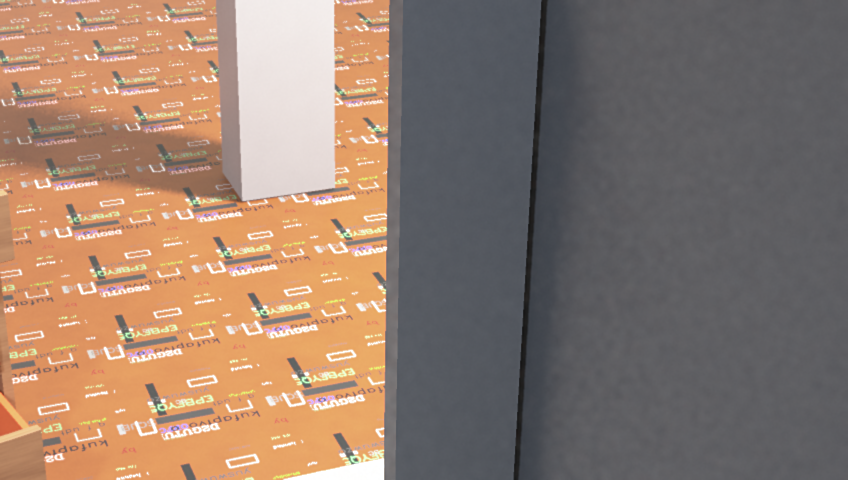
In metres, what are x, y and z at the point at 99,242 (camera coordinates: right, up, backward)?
(-0.554, -0.004, -2.620)

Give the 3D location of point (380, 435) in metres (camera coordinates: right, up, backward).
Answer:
(-0.060, -0.270, -2.117)

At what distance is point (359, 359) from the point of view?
2.296 m

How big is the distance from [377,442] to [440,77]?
184.6 cm

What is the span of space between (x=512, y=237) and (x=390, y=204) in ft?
0.146

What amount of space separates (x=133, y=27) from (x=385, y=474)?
3356mm

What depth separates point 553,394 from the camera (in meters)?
0.277

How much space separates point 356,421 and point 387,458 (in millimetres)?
1797

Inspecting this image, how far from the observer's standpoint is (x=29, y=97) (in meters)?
3.206

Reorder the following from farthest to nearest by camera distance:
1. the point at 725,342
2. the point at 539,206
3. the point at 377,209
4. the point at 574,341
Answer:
the point at 377,209, the point at 539,206, the point at 574,341, the point at 725,342

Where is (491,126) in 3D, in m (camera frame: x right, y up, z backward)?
(0.013, 0.021, -0.288)

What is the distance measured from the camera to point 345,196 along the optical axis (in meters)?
2.806

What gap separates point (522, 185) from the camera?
294mm

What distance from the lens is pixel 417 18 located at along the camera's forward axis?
0.911ft

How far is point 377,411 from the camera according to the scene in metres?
2.171

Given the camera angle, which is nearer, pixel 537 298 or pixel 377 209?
pixel 537 298

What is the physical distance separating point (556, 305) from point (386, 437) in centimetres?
10.7

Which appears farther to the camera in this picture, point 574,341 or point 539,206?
point 539,206

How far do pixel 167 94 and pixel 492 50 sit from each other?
3021 millimetres

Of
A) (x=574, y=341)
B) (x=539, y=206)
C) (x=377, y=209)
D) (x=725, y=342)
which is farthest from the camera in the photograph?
(x=377, y=209)

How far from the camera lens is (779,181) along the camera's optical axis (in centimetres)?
13.8

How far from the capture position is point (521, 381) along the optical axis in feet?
1.055
